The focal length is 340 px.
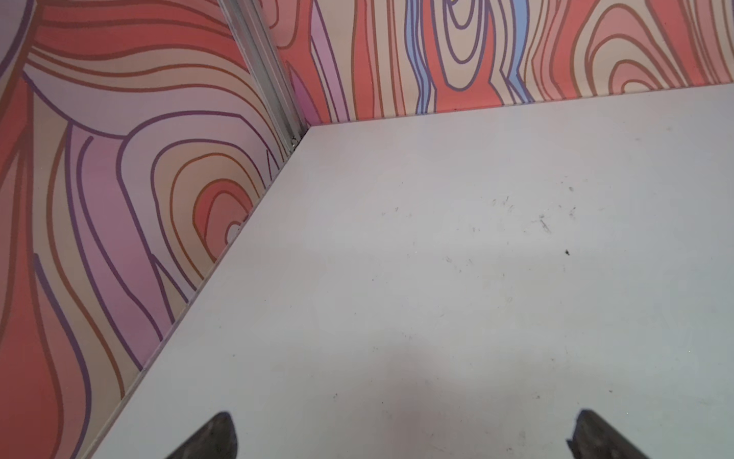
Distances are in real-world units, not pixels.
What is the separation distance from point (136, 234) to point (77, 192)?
57mm

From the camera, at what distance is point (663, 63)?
0.38 m

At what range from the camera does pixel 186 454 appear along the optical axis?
0.08 m

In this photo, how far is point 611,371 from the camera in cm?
18.7

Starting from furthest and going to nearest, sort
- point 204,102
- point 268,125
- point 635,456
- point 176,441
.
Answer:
point 268,125, point 204,102, point 176,441, point 635,456

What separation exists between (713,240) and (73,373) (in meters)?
0.51

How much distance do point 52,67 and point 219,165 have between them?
170 mm

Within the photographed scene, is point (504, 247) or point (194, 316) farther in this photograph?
point (194, 316)

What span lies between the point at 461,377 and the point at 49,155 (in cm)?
34.8

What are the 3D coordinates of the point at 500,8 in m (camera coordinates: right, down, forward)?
(0.163, -0.248, 0.402)

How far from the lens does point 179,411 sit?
255mm

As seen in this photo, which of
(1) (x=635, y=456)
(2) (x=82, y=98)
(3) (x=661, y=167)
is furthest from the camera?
(2) (x=82, y=98)

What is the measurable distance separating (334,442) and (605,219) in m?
0.26

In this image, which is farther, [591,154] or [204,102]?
[204,102]

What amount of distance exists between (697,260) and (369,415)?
24.8 cm

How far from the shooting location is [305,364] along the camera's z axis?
252mm

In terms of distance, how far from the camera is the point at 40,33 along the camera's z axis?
11.64 inches

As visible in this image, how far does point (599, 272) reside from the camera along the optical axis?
23.3cm

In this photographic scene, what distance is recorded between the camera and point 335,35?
0.48m

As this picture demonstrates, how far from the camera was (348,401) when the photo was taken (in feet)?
0.73

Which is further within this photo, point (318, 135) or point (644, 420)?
point (318, 135)

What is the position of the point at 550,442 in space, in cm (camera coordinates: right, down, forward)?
(10.0, 10.8, 17.3)

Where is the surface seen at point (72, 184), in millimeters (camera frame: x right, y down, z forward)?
(-239, -34, 310)
